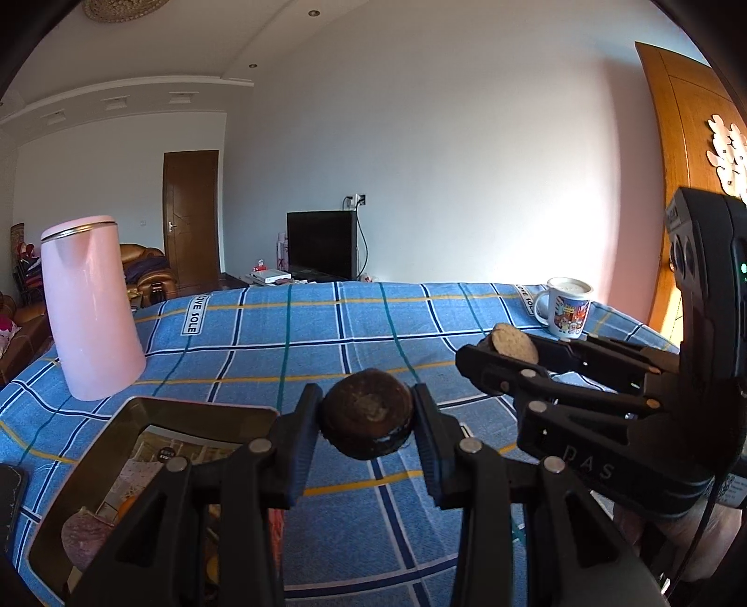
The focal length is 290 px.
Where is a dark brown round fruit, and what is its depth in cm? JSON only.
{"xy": [368, 416], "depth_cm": 10.2}
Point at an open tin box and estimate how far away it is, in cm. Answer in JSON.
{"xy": [154, 423], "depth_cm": 20.1}
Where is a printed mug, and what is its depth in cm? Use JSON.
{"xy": [567, 314], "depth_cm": 42.3}
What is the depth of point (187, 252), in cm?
359.4
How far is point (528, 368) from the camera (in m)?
0.12
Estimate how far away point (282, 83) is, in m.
2.08
